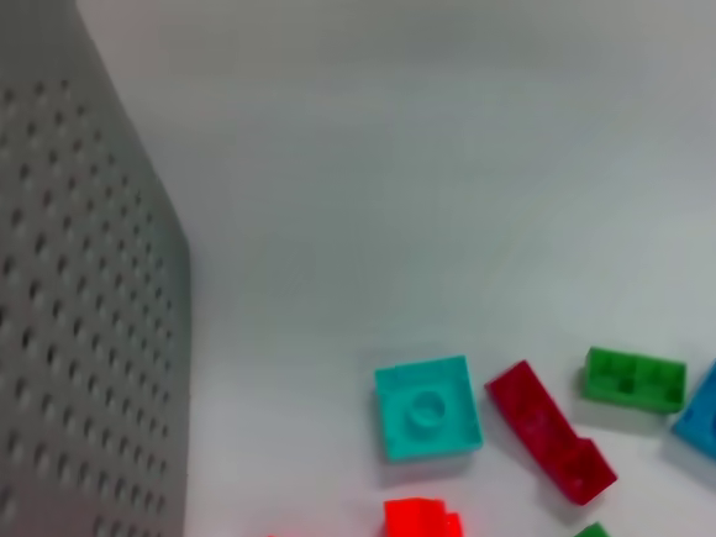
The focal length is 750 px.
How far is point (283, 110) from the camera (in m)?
0.31
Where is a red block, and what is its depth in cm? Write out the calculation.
Position in the image: (572, 459)
Edges: (502, 375), (598, 493)
Size in pixels = √((598 - 502)² + (493 - 375)²) = 152 px
True size ≈ 4.7 cm
Distance from the camera = focal length · true size / size in pixels = 750 · 4.7 / 152 = 23.2 cm
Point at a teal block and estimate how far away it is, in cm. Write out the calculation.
Position in the image: (426, 398)
Edges: (421, 361), (435, 455)
Size in pixels = √((435 - 421)² + (455 - 361)²) = 95 px
True size ≈ 3.2 cm
Distance from the camera = focal length · true size / size in pixels = 750 · 3.2 / 95 = 25.3 cm
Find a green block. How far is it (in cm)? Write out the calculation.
Position in the image: (648, 383)
Edges: (630, 406), (639, 356)
Size in pixels = √((639 - 630)² + (406 - 356)²) = 51 px
True size ≈ 1.7 cm
Distance from the camera = focal length · true size / size in pixels = 750 · 1.7 / 51 = 25.0 cm
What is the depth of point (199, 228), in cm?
28.8
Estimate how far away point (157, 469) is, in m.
0.21
